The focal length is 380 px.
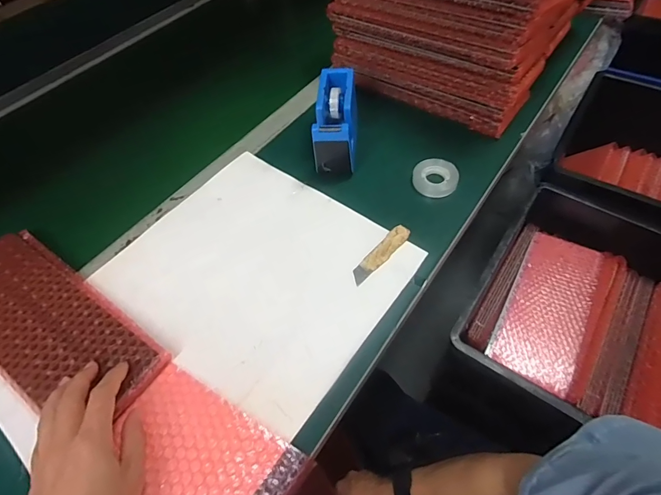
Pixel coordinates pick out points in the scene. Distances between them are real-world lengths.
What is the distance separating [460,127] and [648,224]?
0.454 metres

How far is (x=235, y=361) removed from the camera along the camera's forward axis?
37.8 cm

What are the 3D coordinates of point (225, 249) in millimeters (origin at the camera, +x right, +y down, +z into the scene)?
(-121, 2, 450)

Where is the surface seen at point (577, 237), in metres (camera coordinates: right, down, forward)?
(0.534, -0.023, 0.807)

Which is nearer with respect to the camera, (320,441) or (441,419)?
(320,441)

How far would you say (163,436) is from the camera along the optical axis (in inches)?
13.72

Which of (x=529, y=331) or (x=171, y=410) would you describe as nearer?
(x=171, y=410)

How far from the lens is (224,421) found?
1.140 ft

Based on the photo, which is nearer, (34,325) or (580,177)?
(34,325)

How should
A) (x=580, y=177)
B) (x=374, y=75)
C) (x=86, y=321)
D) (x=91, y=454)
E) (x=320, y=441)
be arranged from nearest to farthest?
(x=91, y=454) < (x=320, y=441) < (x=86, y=321) < (x=374, y=75) < (x=580, y=177)

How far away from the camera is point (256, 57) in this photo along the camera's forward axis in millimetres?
966

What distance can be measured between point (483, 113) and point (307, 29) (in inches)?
27.60

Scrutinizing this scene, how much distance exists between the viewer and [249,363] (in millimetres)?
377

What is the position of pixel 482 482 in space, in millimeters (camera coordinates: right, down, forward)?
(155, 239, 391)

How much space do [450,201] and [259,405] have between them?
31.7cm

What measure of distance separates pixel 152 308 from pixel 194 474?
16.7cm

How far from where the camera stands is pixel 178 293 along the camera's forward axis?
41.8 cm

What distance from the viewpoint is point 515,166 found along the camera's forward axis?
137.8 cm

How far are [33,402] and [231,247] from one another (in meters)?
0.227

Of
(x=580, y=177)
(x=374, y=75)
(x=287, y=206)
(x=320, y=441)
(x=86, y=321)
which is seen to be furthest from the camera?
(x=580, y=177)

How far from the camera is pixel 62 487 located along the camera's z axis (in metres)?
0.280

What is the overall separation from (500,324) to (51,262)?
26.94 inches

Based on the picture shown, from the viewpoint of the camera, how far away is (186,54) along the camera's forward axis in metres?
0.857
